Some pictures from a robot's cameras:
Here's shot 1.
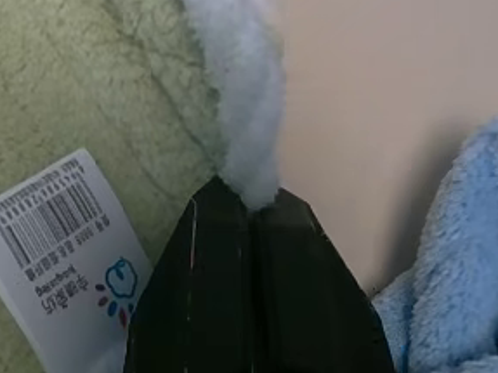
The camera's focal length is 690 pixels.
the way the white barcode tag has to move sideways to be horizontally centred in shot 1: right.
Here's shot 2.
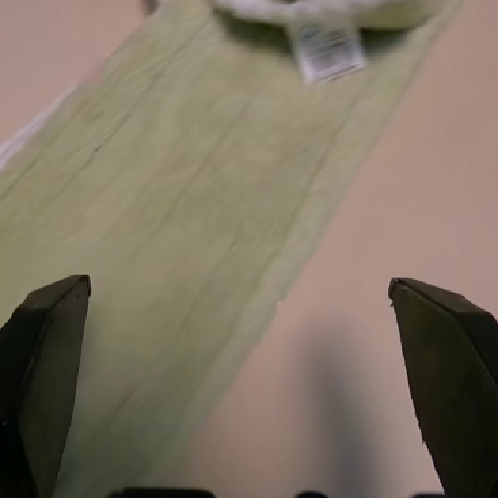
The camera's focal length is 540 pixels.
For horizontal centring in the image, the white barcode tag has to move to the left.
